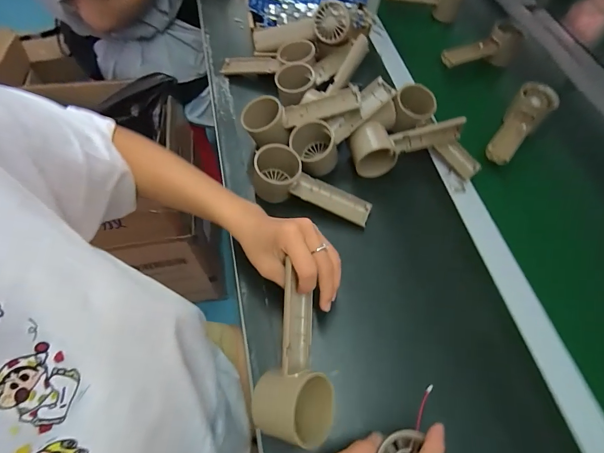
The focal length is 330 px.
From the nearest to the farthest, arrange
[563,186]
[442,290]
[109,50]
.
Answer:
[442,290] < [563,186] < [109,50]

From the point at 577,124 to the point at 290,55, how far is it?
514mm

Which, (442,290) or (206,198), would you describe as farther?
(442,290)

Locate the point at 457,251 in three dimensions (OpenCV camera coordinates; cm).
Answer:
(20.2, 3.2, 42.3)

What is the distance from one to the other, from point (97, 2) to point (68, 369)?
757 mm

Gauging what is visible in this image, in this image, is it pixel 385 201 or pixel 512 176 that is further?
pixel 512 176

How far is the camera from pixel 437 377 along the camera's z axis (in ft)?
1.308

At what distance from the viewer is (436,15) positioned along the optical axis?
70.1cm

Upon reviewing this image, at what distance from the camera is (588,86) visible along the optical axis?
2.188 ft

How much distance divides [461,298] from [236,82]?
48.1cm

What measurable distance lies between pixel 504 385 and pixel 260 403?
0.928 ft

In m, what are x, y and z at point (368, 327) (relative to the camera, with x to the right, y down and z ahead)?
(0.091, 0.137, 0.442)

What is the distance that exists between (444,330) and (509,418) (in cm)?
11.2

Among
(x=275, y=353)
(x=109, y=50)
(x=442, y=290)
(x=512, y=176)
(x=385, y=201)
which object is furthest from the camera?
(x=109, y=50)

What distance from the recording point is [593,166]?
55.6 cm

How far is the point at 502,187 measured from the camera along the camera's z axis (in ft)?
2.183

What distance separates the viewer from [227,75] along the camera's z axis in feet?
1.877

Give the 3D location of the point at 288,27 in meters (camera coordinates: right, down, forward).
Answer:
(-0.020, -0.314, 0.543)

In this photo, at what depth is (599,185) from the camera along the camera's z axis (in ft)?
1.808

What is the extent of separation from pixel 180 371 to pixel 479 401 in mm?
335

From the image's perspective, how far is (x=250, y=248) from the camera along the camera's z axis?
0.338m

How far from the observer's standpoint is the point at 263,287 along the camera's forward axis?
387mm

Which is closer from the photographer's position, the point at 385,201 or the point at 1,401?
the point at 1,401
